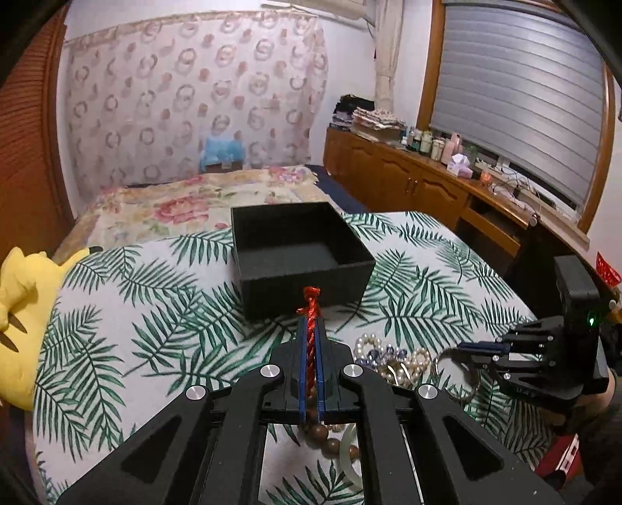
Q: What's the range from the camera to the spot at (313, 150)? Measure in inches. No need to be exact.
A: 84 in.
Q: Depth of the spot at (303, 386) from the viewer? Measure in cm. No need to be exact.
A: 8 cm.
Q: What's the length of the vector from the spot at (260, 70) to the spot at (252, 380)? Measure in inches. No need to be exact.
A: 85 in.
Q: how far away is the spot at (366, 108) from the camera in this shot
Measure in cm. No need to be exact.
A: 175 cm.
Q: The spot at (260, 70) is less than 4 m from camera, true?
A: Yes.
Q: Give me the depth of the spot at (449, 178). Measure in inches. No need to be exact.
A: 44 in.
